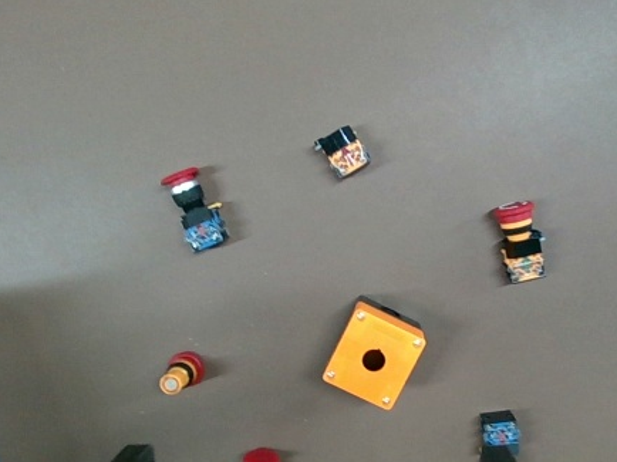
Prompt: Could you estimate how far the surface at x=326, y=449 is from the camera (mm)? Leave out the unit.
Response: 582

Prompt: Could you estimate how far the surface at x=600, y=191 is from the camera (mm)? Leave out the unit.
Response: 522

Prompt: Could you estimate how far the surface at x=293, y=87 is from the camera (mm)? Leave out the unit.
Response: 550

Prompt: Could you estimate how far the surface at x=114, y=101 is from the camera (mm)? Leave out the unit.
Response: 574

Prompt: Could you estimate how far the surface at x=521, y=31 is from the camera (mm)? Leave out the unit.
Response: 519

